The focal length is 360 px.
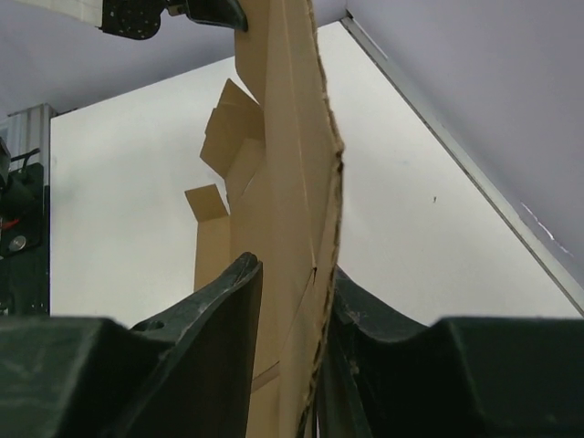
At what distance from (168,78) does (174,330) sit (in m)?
0.915

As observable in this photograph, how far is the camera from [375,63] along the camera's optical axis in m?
0.750

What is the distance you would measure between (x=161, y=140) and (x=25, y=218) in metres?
0.280

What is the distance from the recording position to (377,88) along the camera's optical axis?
0.709 metres

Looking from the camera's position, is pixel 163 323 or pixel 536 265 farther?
pixel 536 265

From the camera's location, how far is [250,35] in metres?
0.328

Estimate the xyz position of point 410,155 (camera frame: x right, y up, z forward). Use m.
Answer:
(0.208, 0.104, 0.616)

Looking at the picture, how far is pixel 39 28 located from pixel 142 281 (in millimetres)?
556

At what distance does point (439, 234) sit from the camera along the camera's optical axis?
1.756ft

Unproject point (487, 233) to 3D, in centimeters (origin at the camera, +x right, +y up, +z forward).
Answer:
(29.3, -2.5, 52.6)

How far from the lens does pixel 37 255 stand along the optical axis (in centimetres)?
60.2

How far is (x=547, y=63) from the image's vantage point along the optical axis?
0.433 meters

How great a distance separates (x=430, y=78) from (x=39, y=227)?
2.482ft

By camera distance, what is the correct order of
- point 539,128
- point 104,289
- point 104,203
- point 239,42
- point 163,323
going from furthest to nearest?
point 104,203 → point 104,289 → point 539,128 → point 239,42 → point 163,323

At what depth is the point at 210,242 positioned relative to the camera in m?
0.576

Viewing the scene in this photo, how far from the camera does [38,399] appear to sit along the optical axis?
29 mm

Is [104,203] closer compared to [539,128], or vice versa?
[539,128]

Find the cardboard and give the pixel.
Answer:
[287,164]
